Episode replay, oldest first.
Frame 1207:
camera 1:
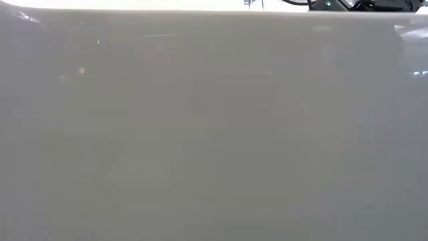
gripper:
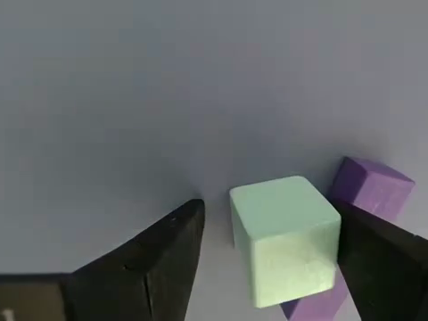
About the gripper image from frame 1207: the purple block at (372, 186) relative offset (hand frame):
Right 4.2 cm / up 1.0 cm / forward 0.3 cm.
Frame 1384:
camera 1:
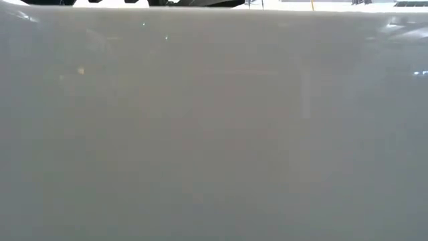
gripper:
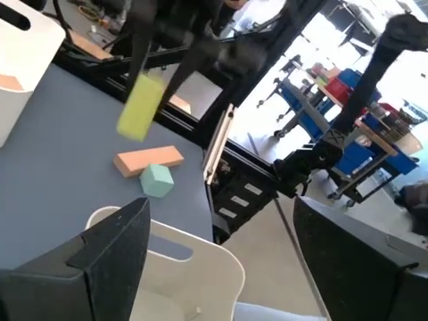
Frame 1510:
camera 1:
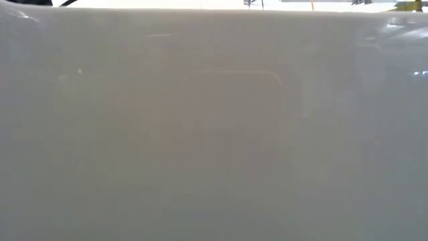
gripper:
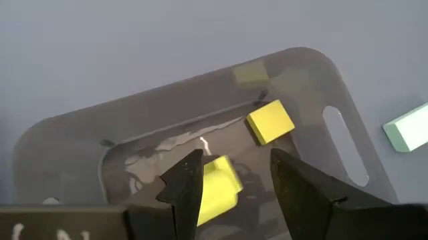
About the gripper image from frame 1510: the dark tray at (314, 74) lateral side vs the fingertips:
Right.
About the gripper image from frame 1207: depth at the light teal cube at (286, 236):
8.5 cm.
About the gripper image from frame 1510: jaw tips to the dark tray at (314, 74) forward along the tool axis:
5.9 cm.
